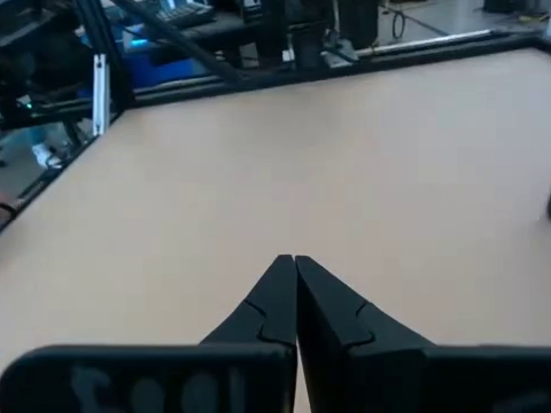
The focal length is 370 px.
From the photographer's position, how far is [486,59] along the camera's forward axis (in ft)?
2.134

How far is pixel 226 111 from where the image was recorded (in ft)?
2.082

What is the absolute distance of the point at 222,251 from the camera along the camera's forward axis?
0.311 meters

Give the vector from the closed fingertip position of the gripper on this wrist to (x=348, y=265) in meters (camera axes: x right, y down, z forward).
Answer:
(0.048, 0.025, 0.171)

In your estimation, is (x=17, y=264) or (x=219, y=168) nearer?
(x=17, y=264)

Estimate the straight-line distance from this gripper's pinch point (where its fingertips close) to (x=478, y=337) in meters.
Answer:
0.163

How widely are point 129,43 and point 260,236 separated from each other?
59.1 cm

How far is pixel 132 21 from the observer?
686 millimetres

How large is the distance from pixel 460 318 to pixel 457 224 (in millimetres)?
95

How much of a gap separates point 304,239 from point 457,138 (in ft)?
0.767

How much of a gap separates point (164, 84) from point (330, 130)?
1.434 ft

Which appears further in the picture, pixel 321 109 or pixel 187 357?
pixel 321 109

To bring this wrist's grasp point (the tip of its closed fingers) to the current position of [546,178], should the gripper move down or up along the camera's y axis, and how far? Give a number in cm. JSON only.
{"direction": "up", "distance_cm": 4.4}

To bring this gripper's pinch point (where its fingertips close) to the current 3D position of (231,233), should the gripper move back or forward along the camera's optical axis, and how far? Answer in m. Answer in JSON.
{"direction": "forward", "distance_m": 0.222}

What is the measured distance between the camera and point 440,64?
0.665 metres

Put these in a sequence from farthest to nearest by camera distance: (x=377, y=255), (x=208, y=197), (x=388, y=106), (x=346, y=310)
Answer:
(x=388, y=106)
(x=208, y=197)
(x=377, y=255)
(x=346, y=310)

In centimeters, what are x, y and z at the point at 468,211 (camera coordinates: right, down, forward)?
(15.8, 0.4, 31.1)

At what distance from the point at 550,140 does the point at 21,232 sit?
1.867 ft

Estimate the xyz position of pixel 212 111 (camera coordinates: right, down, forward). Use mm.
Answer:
(-110, -165, 647)

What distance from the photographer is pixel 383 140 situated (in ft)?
1.456

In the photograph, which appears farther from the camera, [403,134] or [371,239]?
[403,134]

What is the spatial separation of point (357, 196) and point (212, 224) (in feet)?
0.451

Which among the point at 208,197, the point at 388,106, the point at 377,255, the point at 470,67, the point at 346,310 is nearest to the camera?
the point at 346,310

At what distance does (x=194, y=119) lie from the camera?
620 mm

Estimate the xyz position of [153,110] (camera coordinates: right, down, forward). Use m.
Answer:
(-0.238, -0.186, 0.716)

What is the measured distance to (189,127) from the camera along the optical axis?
0.591 meters

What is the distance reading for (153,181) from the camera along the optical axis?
44.8 cm
